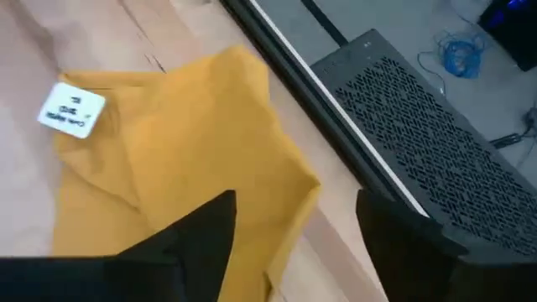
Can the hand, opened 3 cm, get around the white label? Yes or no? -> No.
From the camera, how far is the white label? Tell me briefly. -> Roughly 20.7 cm from the viewpoint.
